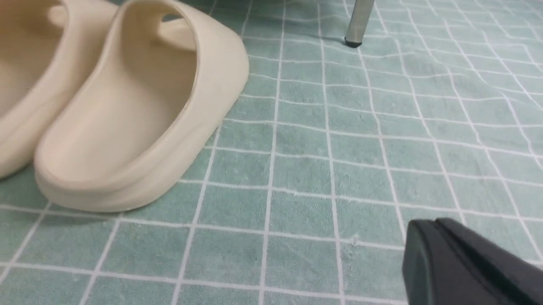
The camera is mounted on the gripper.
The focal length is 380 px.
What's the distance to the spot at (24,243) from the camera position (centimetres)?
23.8
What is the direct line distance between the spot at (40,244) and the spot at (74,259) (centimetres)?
2.6
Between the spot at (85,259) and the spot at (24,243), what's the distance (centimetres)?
4.1
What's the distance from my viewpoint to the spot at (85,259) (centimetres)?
23.4
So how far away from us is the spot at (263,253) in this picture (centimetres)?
24.7
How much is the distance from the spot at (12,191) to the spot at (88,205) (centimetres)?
6.6
